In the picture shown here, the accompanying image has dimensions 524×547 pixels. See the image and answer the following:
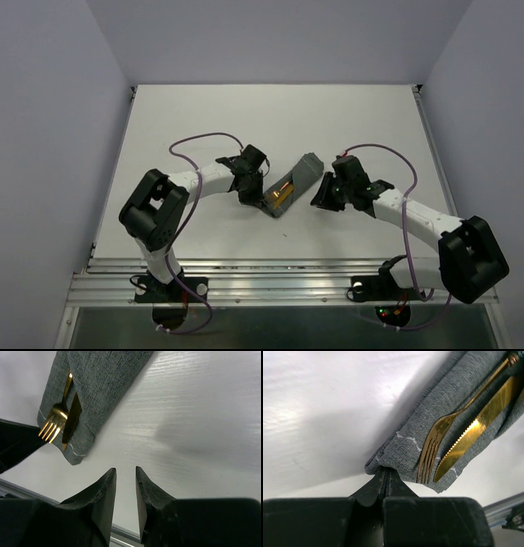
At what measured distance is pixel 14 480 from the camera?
43.1 cm

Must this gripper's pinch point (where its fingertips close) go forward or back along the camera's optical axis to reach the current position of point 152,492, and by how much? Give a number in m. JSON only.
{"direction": "back", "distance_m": 0.062}

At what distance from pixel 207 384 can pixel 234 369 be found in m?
0.021

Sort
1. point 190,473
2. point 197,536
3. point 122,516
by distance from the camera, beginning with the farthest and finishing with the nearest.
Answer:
point 122,516, point 190,473, point 197,536

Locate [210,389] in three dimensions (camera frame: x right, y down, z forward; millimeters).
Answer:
(67, -51, 134)

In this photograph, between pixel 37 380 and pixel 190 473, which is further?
pixel 37 380

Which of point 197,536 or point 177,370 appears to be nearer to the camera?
point 197,536

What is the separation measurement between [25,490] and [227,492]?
0.460 m

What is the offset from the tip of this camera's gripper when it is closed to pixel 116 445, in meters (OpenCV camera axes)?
(-0.013, -0.026, 0.059)

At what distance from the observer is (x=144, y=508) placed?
68mm

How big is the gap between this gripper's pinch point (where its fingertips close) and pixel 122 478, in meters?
0.083

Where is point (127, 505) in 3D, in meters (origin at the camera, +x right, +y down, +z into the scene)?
(-0.006, 0.085, 0.247)

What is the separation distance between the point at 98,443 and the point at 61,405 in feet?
0.223

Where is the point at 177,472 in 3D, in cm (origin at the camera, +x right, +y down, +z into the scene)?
(5.2, 2.5, 18.2)

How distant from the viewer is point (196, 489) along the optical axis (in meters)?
0.179

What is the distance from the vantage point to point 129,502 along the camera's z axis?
242 millimetres

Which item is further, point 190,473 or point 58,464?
point 58,464

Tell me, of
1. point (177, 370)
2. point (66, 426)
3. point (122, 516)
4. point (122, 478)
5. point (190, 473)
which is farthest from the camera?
point (122, 516)

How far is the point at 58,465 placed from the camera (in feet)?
0.971

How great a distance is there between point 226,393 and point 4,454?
258 millimetres

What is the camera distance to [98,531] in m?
0.078

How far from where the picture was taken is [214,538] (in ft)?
0.096

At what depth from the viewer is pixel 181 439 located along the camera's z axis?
6.48 inches

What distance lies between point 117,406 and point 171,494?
0.124 m

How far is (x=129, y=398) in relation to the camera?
0.570ft

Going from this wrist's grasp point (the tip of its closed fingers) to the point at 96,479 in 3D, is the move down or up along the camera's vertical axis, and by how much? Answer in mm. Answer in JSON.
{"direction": "down", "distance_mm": 28}

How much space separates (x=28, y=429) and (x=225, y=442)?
0.242 meters
